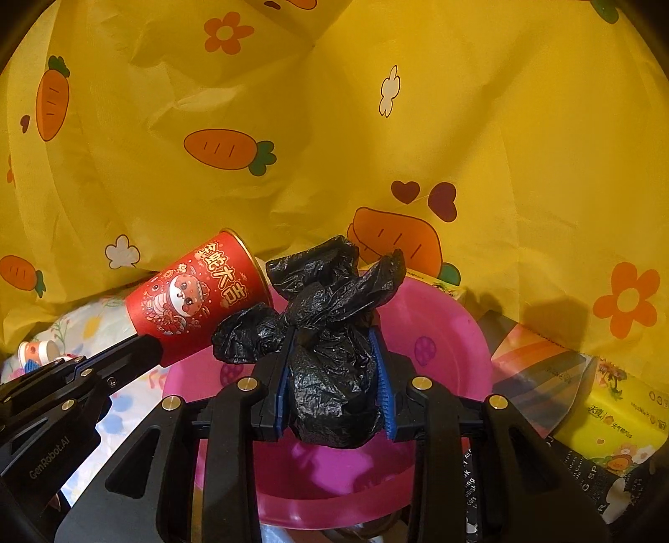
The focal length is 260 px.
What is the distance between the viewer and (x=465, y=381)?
132 millimetres

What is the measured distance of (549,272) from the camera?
0.20 m

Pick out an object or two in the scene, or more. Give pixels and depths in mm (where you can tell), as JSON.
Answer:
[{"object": "yellow tissue pack", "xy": [606, 418]}, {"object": "crumpled black plastic bag", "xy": [330, 376], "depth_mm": 88}, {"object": "small white bottle", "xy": [38, 349]}, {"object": "pink basin", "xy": [452, 334], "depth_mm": 180}]

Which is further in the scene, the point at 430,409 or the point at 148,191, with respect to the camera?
the point at 148,191

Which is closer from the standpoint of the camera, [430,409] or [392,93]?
[430,409]

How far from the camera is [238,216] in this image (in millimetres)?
465

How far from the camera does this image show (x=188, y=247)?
40.6 cm

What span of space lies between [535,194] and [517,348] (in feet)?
0.52

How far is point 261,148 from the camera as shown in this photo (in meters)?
0.41

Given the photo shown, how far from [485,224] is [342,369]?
0.826 ft

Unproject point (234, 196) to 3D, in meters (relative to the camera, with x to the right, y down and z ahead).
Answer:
(-0.183, -0.146, 0.447)

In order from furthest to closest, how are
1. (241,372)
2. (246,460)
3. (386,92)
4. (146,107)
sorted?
(146,107), (386,92), (241,372), (246,460)

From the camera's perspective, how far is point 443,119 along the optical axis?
22.2 centimetres

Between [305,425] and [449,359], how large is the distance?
145mm

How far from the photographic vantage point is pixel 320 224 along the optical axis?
50.2cm

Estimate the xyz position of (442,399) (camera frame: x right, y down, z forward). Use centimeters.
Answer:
(3.4, 3.9, 6.8)

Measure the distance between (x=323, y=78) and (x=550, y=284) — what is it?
0.44 metres

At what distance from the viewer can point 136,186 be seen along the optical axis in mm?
325
